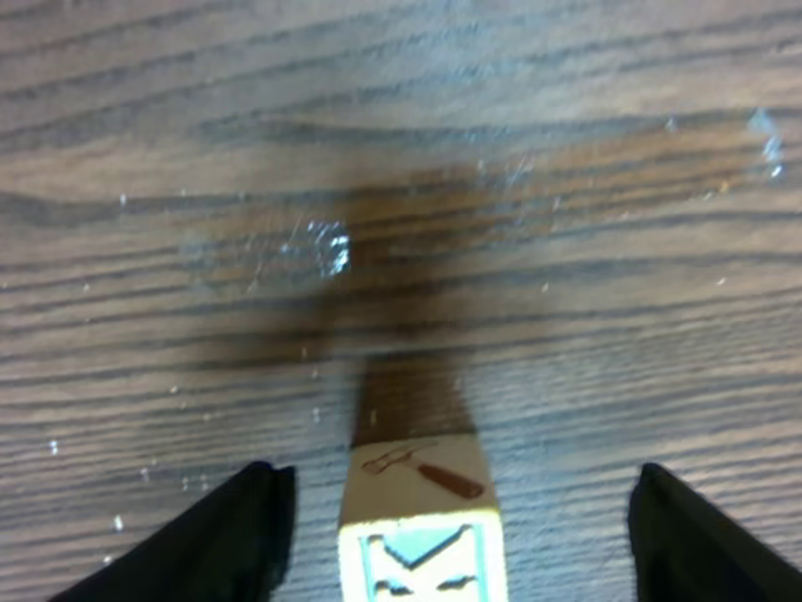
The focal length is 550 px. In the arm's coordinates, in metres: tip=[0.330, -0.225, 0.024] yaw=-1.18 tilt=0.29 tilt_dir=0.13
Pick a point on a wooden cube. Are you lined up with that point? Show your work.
Wooden cube: at (420, 544)
Where the gripper would land: (435, 477)
Offset right in the picture: about -0.004 m
Offset up in the picture: about -0.009 m
Picture right, in the arm's axes = (cos(yaw), sin(yaw)) = (cos(-1.18), sin(-1.18)) = (0.381, -0.925)
Picture up, in the arm's axes = (-sin(yaw), cos(yaw)) = (0.925, 0.381)
Move = offset right * picture right + offset up * picture up = -0.004 * (0.381, -0.925) + (-0.009) * (0.925, 0.381) = (-0.010, 0.000) m
New position = tip + move = (0.330, -0.225) + (-0.010, 0.000) = (0.320, -0.225) m
Distance to move = sqrt((-0.010)^2 + 0.000^2) = 0.010 m
Lined up (within 0.02 m)? 0.010 < 0.02, so yes
